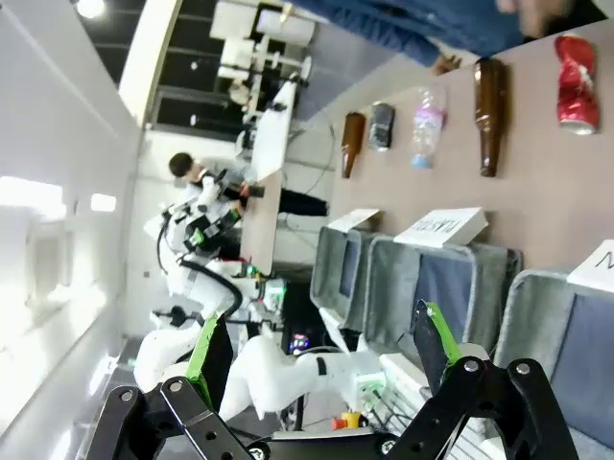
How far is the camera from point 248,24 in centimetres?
435.5

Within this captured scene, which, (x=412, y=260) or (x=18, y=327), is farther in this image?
(x=18, y=327)

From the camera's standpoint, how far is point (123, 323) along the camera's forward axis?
4.942 metres

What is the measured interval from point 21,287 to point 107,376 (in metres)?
2.483

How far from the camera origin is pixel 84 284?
132.86 inches

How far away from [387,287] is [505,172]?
0.320 metres

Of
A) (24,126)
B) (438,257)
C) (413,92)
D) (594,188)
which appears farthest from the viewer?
(24,126)

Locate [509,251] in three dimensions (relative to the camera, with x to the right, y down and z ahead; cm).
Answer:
(28.7, 2.2, 44.0)

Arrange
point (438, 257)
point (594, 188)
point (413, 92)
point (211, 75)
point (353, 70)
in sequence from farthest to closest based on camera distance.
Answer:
point (211, 75), point (353, 70), point (413, 92), point (438, 257), point (594, 188)

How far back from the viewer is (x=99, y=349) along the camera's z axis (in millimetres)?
3806

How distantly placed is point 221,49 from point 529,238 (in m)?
5.548

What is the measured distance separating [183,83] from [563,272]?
5592 millimetres

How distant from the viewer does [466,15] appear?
484mm

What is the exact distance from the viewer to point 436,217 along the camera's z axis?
552 millimetres

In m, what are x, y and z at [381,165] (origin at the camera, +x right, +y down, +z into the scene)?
(0.186, -0.179, 0.856)

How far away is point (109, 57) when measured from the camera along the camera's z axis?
14.001 ft

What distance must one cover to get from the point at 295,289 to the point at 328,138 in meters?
1.558

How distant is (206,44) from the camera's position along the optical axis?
4.758 metres

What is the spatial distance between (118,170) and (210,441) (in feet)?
16.203

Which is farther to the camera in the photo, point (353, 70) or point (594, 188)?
point (353, 70)

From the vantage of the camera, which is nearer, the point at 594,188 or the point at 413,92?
the point at 594,188

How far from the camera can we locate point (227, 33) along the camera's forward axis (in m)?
4.347

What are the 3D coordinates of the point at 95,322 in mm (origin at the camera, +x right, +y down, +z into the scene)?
(-2632, 1070, 3708)
